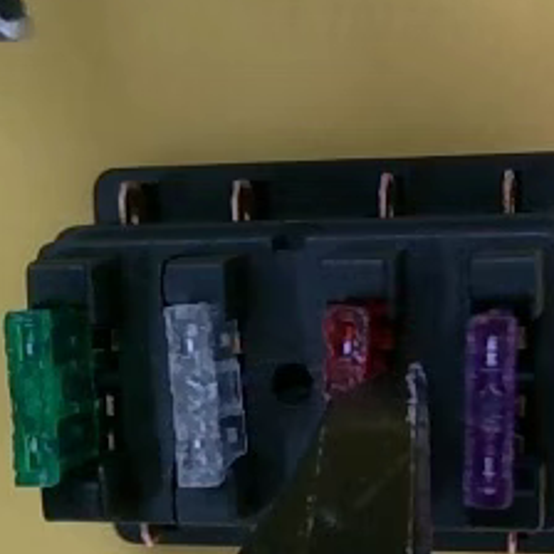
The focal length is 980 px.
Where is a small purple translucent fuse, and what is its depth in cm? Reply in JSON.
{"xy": [490, 332], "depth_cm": 11.0}
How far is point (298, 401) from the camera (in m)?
0.12
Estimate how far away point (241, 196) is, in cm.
12.9
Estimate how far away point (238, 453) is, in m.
0.12
